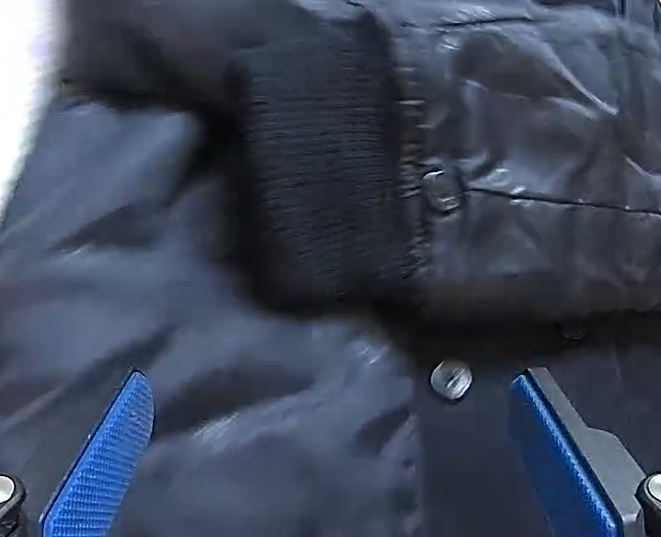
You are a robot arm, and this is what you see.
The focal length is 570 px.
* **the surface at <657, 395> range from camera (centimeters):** 24
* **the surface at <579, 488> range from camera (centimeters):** 8
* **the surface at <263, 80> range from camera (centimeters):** 18
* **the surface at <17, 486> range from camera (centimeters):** 7
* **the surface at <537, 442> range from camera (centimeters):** 10
